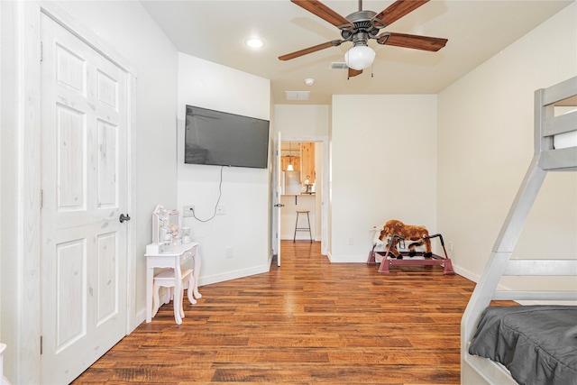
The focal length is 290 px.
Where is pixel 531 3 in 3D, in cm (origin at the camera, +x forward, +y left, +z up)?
(237, -199, 155)

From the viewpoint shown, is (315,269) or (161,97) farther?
(315,269)

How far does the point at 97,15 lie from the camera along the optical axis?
1914 mm

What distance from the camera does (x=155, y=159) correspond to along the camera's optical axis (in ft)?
9.05

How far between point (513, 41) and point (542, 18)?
16.5 inches

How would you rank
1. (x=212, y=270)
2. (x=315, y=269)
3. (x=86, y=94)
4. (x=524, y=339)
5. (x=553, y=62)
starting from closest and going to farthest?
1. (x=524, y=339)
2. (x=86, y=94)
3. (x=553, y=62)
4. (x=212, y=270)
5. (x=315, y=269)

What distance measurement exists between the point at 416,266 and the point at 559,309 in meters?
3.33

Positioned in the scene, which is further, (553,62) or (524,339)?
(553,62)

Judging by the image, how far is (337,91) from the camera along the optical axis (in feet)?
15.0

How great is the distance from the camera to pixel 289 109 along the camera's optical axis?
5270 millimetres

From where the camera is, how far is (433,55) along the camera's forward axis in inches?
131

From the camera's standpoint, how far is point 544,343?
107cm

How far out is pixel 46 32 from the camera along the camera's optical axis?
4.98ft

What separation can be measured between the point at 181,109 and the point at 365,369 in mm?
3056

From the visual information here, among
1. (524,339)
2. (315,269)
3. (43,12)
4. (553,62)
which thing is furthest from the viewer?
(315,269)

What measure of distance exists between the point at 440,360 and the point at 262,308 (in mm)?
1526

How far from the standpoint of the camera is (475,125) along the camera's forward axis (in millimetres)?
3701

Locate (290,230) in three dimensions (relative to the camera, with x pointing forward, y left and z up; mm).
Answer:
(7273, -57, -954)

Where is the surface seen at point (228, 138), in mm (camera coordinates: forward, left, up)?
(3494, 726, 655)

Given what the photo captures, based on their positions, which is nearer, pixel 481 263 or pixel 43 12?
pixel 43 12

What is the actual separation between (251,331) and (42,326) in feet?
4.42

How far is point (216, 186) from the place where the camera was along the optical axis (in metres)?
3.58

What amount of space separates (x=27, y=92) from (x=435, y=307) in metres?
3.45
